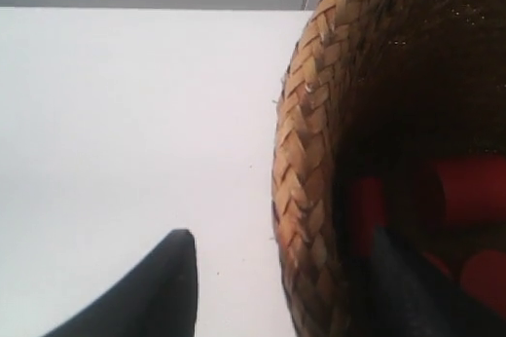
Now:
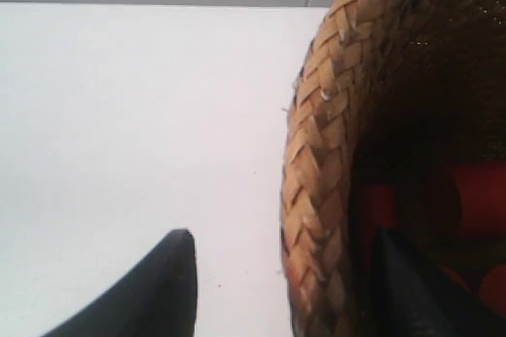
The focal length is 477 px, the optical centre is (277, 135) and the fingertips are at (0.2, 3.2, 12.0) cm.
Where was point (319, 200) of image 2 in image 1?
[305, 176]
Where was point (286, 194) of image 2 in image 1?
[277, 172]
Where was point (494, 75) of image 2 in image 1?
[473, 73]
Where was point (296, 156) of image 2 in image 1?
[284, 140]
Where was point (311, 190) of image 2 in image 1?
[298, 168]
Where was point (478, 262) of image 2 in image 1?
[463, 252]
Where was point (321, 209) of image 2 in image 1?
[306, 183]
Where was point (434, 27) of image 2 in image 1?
[410, 28]
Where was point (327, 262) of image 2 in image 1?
[312, 228]
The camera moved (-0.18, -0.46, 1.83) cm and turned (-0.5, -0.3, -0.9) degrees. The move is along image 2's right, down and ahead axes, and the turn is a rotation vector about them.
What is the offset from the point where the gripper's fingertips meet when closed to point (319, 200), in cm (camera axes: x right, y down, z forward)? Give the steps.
In image 1: (305, 176)
Lens distortion: small
Without the rotation = (305, 176) rotated by (0.5, 0.3, 0.9) degrees = (307, 172)
Shift in y = 172 - 200 = -28 px
Pixels from centre = 172 - 135 = 37 px
Depth = (focal length * move down - pixels from centre * move ahead) / shift = (477 * (-0.46) - 37 * 1.83) / (-28) = (-219.42 - 67.71) / (-28) = -287.13 / (-28) = 10.3 cm
Right of the camera = (x - centre x) * depth / focal length = (319 - 277) * 10.3 / 477 = 0.9 cm
Down from the camera = (y - centre y) * depth / focal length = (200 - 135) * 10.3 / 477 = 1.4 cm
Offset = (right, down, depth) - fingertips = (0.9, 1.4, 10.3) - (0.2, 3.2, 12.0) = (0.7, -1.8, -1.7) cm
Between the fingers? no
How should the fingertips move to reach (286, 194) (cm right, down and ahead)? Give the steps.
In image 1: (277, 172)
Lens distortion: small
Without the rotation = (277, 172) rotated by (0.5, 0.3, 0.9) degrees = (279, 168)
Shift in y = 168 - 194 = -26 px
Pixels from centre = 168 - 135 = 33 px
Depth = (focal length * move down - pixels from centre * move ahead) / shift = (477 * (-0.46) - 33 * 1.83) / (-26) = (-219.42 - 60.39) / (-26) = -279.81 / (-26) = 10.8 cm
Right of the camera = (x - centre x) * depth / focal length = (286 - 277) * 10.8 / 477 = 0.2 cm
Down from the camera = (y - centre y) * depth / focal length = (194 - 135) * 10.8 / 477 = 1.3 cm
Offset = (right, down, depth) - fingertips = (0.2, 1.3, 10.8) - (0.2, 3.2, 12.0) = (0.0, -1.9, -1.2) cm
Between the fingers? no
